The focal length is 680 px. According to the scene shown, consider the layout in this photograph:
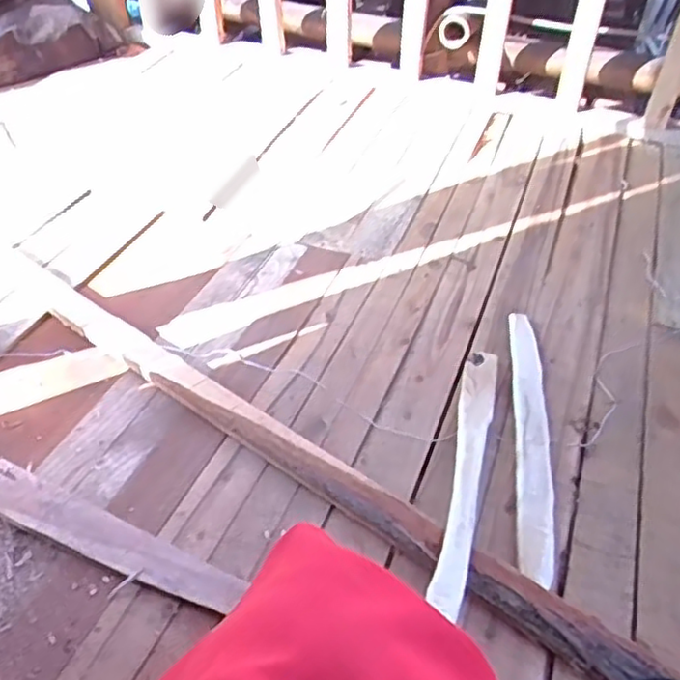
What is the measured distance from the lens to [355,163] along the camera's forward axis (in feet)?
4.976

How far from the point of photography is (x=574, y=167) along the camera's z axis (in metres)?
1.485

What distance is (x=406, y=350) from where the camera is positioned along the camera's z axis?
1066 millimetres

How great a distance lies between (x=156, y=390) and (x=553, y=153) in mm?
1075

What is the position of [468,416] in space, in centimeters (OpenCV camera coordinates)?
(17.4, 10.4, 92.5)

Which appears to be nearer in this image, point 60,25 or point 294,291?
point 294,291

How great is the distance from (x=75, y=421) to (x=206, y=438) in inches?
7.46

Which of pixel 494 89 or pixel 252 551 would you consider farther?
pixel 494 89

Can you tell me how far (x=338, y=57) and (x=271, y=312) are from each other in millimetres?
963

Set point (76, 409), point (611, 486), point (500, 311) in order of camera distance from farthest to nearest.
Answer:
point (500, 311) > point (76, 409) > point (611, 486)

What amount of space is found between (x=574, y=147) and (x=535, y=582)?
3.882 ft

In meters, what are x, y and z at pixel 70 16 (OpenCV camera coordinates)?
(-0.708, -0.847, 1.795)

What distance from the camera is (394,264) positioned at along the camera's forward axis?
1.241m

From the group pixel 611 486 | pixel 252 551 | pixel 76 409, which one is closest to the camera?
pixel 252 551

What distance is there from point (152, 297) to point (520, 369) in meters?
0.615

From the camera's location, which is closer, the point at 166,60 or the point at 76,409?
the point at 76,409

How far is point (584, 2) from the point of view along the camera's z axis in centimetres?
144.9

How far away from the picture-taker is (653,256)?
1283 millimetres

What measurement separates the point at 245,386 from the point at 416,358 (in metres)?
0.262

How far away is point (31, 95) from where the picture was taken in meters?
1.766

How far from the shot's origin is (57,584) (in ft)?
2.454

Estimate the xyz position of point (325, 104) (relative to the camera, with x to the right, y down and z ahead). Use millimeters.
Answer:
(-35, -596, 1734)

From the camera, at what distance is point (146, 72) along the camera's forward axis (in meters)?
1.988
